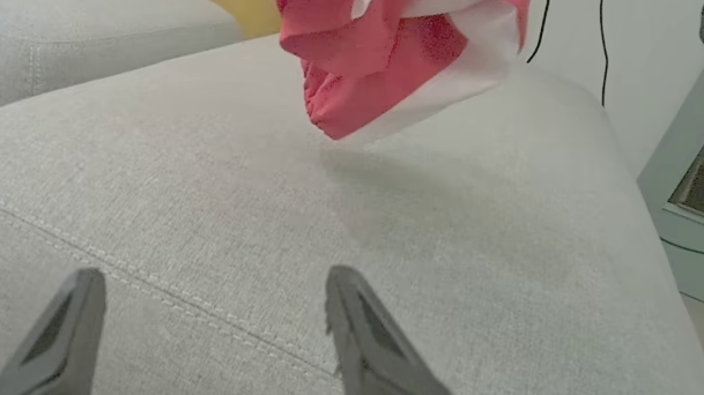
- Can you tell how far the spot at pixel column 306, row 135 is from the camera, in centimetres? Number only.
= 45.5
- Camera distance of the spot at pixel column 64, row 12, in centimetres? Number only.
= 67.1
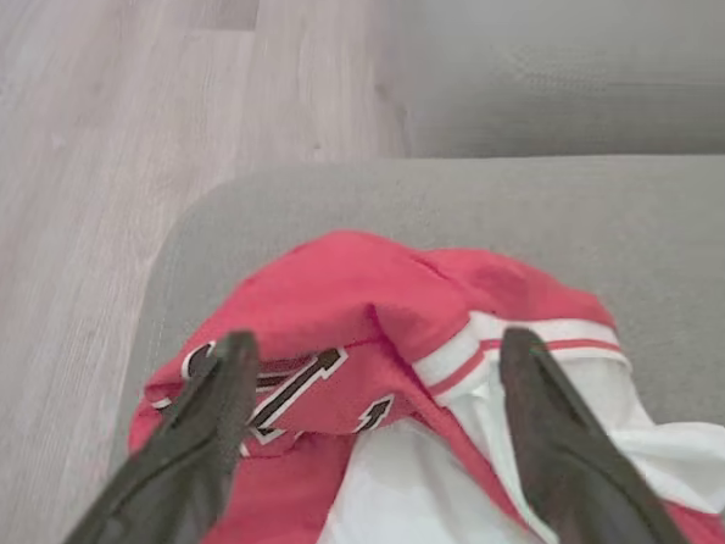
- Can you tell how far the spot at pixel column 403, row 443 is from the camera, in centimetres? Number only.
= 22.0
- Camera distance of the spot at pixel column 229, row 226, in centimetres? Number only.
= 45.3
